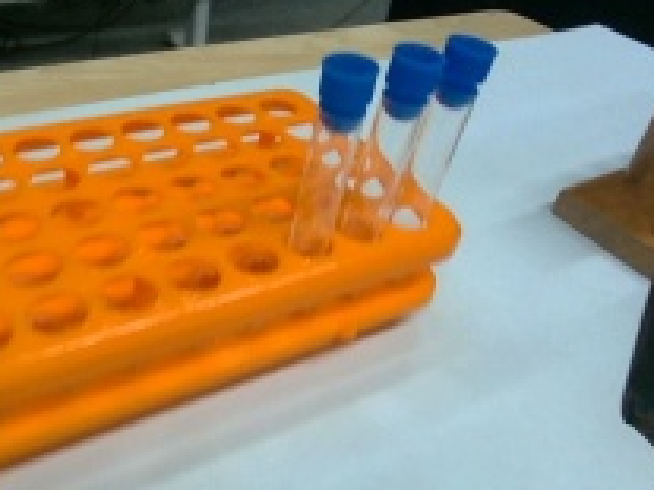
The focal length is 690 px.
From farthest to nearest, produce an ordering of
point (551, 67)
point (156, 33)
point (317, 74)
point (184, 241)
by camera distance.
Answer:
1. point (156, 33)
2. point (551, 67)
3. point (317, 74)
4. point (184, 241)

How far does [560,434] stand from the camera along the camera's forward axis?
0.261 metres

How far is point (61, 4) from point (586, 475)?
85.95 inches

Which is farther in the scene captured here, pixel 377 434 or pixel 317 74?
pixel 317 74

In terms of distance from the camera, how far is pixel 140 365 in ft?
0.690

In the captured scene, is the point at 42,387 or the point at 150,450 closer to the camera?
the point at 42,387

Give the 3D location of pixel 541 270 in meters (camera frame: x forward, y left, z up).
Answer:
(0.341, -0.100, -0.012)

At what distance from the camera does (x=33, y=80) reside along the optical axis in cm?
43.6

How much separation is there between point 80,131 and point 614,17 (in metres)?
1.167

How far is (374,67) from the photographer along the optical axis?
201 mm

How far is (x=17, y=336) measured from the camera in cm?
18.1

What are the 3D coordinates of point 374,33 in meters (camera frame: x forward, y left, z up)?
(0.610, -0.038, 0.183)

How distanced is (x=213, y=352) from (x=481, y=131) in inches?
11.07

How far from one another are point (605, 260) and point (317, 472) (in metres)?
0.203

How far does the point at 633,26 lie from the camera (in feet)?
3.958

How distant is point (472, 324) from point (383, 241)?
0.233ft

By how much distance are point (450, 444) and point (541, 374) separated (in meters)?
0.059

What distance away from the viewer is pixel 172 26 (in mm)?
2074

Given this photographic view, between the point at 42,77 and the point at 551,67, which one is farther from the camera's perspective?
the point at 551,67

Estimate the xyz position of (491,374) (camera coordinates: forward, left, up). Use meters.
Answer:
(0.278, -0.063, -0.051)

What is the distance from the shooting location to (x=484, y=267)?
33.4 cm

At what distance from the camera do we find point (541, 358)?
292 mm

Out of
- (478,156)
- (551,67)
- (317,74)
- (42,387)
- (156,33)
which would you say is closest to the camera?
(42,387)
